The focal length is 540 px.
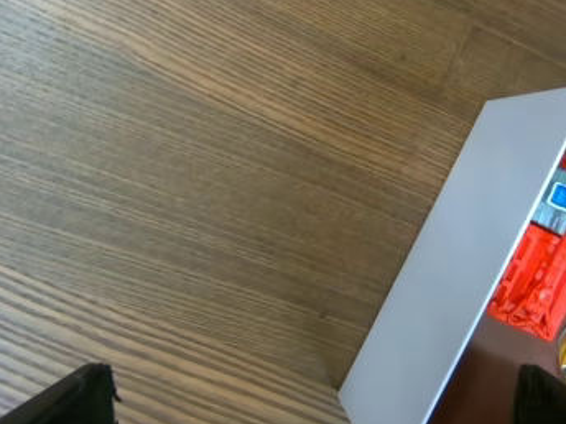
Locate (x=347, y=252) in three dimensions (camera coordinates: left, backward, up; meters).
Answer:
(-0.037, -0.298, -0.022)

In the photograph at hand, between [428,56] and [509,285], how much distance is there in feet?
0.437

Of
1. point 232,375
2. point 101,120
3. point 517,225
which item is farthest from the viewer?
point 232,375

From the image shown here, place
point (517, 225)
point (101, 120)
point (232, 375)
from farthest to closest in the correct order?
1. point (232, 375)
2. point (101, 120)
3. point (517, 225)

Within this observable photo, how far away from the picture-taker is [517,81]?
0.978 ft

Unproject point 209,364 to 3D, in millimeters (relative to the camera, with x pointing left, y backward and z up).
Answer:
(39, -296, -83)

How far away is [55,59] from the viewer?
0.882ft

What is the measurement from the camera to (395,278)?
302 mm

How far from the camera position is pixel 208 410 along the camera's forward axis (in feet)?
0.979

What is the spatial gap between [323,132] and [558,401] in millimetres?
225

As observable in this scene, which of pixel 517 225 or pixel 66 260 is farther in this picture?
pixel 66 260

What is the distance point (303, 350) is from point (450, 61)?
182 mm

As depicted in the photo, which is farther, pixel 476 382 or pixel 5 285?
pixel 476 382

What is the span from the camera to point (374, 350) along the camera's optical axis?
0.940 ft

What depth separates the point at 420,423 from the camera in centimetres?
21.0

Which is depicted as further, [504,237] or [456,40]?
[456,40]

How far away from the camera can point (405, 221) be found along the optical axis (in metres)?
0.299

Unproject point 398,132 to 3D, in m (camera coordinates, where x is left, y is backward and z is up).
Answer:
(-0.065, -0.293, 0.044)

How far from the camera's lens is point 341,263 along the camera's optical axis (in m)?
0.298

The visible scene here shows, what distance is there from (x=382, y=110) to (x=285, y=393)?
0.167 meters

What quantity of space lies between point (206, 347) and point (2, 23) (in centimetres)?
19.2

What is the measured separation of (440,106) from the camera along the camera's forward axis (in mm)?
294
